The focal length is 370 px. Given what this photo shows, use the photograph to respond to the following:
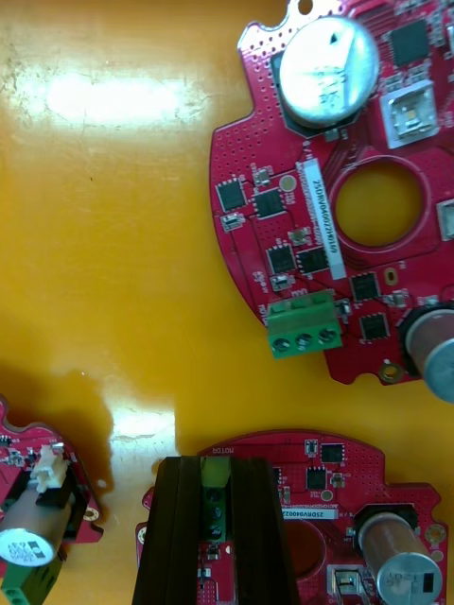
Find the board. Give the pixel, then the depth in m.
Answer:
(323, 473), 0.106 m

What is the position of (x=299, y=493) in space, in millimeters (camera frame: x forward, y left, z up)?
(109, -24, -59)

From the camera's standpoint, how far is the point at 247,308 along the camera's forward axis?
0.097 metres

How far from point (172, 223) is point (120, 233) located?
13 millimetres

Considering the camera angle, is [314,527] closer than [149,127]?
No

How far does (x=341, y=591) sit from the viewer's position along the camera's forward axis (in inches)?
4.36

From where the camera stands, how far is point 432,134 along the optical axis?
0.247 feet

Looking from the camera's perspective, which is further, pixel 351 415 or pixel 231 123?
pixel 351 415

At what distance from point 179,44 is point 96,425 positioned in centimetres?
10.2

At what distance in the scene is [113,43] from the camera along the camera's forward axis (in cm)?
8.1

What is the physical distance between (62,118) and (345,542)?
140mm

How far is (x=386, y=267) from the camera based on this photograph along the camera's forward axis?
3.38 inches

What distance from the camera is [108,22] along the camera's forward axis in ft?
0.261

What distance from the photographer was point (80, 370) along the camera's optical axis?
0.104 metres

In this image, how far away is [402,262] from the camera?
0.278 feet

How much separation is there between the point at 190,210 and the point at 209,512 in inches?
2.96

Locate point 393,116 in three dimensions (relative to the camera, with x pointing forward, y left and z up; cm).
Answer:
(7.5, -3.6, 3.6)
